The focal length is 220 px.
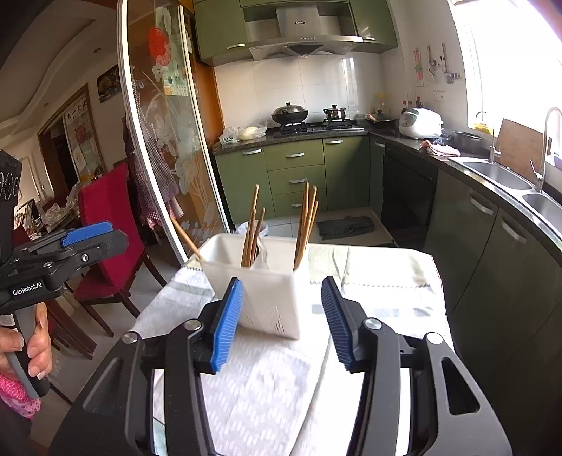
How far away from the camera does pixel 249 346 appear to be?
30.9 centimetres

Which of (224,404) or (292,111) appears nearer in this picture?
(224,404)

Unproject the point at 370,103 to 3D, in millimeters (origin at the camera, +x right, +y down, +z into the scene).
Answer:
(938, -1316, 1796)

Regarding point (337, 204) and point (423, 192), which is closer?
point (423, 192)

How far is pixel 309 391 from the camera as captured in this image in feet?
0.760

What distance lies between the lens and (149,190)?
0.815 m

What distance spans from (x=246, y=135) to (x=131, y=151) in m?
1.026

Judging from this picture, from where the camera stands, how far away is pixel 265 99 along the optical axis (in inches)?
71.63

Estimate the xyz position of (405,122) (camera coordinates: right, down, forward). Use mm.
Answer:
(853, -739, 1146)

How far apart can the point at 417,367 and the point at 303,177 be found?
174.4cm

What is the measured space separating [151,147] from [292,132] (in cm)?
115.8

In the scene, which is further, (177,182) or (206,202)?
(206,202)

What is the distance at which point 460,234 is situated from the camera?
2.227 ft

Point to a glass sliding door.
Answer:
[164,140]

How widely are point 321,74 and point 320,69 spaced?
0.171 feet

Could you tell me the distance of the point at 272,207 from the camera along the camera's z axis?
1877 mm

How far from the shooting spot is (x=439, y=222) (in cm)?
83.7

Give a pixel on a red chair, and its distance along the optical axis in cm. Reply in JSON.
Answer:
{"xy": [110, 196], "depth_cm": 82.9}

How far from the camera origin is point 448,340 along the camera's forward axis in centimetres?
23.1
